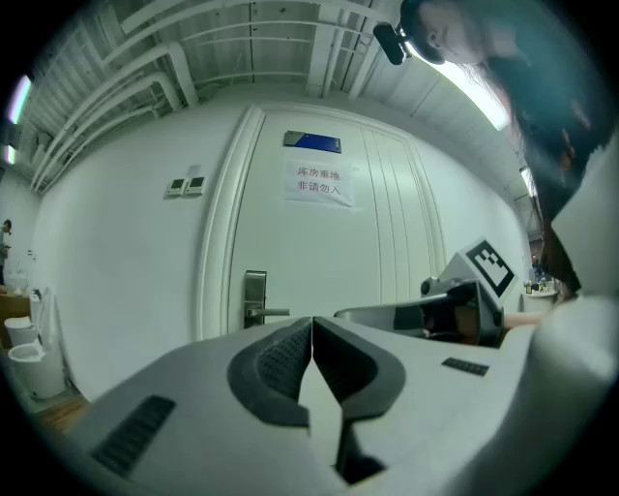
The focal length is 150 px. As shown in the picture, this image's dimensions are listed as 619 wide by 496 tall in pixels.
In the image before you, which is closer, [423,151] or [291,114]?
[291,114]

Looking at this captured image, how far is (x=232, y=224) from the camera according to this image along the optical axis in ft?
1.65

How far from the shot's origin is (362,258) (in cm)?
54.7

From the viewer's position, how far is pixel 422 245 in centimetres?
60.4

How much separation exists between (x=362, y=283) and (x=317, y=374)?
1.245ft

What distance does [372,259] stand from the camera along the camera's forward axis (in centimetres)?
55.3

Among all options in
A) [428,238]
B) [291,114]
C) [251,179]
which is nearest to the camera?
[251,179]

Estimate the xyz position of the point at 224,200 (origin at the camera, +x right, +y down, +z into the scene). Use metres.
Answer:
(-0.331, -0.179, 0.502)

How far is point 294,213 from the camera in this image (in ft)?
1.79

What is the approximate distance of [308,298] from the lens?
48.7 centimetres

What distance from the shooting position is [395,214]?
615 millimetres

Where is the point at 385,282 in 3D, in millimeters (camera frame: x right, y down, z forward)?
(300, 144, 540)

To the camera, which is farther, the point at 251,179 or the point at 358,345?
the point at 251,179

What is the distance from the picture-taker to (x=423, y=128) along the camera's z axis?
35.83 inches

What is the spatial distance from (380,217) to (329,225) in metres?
0.24

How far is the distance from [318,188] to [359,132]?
52.2 cm

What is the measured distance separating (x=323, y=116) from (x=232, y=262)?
0.93 meters

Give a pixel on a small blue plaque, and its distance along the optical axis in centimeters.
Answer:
(312,143), 63.5 centimeters
